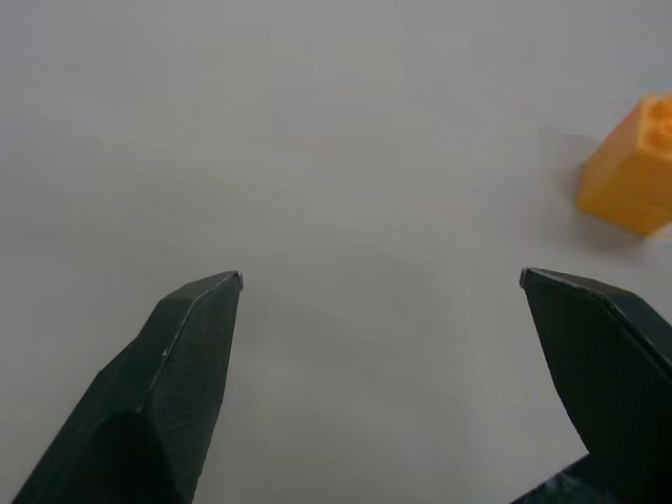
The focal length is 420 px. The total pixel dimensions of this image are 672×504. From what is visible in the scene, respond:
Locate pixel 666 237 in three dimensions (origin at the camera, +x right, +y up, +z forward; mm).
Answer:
(122, 6, 151)

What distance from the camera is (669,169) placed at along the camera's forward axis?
13.1 centimetres

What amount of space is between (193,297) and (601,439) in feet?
0.236

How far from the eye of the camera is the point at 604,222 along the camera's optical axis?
6.04 inches

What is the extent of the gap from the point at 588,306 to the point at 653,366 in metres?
0.016

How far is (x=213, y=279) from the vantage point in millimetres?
92

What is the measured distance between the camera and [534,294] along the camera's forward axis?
3.59 inches

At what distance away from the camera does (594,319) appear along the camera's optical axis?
71 mm

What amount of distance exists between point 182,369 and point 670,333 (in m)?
0.075

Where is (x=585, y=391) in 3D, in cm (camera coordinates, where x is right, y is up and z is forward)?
(4.4, -2.4, 7.2)

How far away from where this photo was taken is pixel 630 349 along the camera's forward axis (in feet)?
0.206

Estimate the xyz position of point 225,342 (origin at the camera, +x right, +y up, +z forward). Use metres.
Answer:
(-0.023, -0.018, 0.085)

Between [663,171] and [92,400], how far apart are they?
166 millimetres

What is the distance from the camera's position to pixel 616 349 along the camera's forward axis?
0.216 feet

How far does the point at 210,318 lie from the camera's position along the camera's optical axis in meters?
0.077

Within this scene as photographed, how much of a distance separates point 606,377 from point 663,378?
1.0 cm

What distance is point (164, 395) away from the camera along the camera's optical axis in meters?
0.059

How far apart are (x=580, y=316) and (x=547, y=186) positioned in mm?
94
